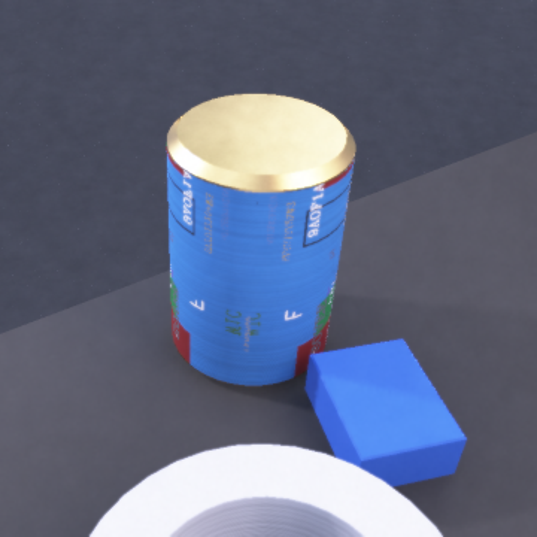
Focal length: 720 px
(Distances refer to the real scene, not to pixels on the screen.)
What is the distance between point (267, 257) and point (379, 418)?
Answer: 7.7 cm
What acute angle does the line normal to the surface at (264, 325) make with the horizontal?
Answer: 0 deg
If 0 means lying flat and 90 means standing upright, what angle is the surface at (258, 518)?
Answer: 90 deg
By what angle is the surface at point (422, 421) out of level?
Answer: 0 deg
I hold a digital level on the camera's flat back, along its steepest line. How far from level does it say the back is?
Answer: 52 deg
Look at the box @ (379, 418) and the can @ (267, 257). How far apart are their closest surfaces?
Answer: 0.5 cm
